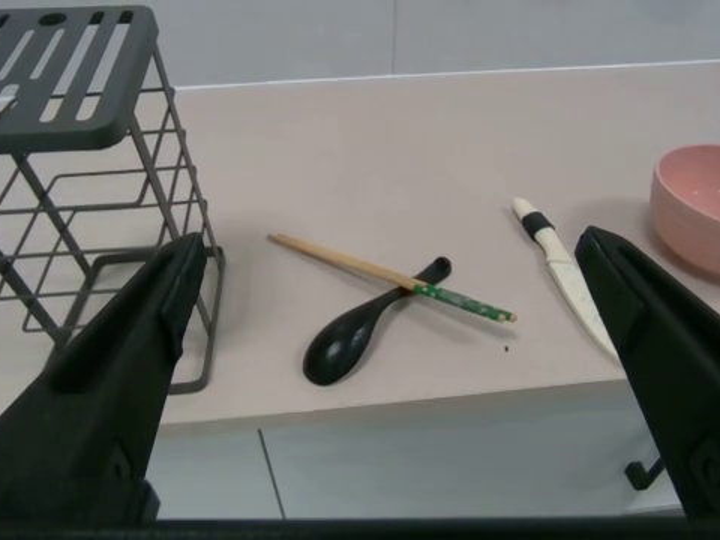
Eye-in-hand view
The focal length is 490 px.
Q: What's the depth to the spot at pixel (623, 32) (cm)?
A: 80.1 cm.
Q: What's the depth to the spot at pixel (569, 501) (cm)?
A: 52.4 cm.
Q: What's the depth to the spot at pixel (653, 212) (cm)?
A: 43.7 cm.
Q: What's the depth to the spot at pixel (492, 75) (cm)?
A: 80.4 cm.
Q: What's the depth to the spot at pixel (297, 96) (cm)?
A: 74.6 cm.
